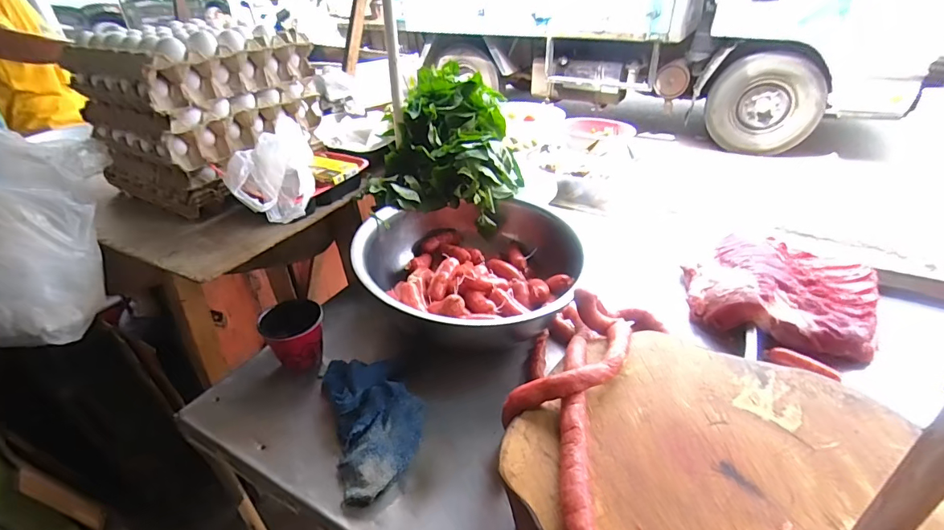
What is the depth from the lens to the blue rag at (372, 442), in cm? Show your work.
Opposite edges: (340, 359), (367, 505)
Actual size parallel to the image plane ≈ 19.6 cm
Apparent size = √((367 − 340)² + (505 − 359)²) = 148 px
Focal length ≈ 450 px
Distance = focal length × actual size ÷ apparent size = 450 × 19.6 ÷ 148 = 59.6 cm
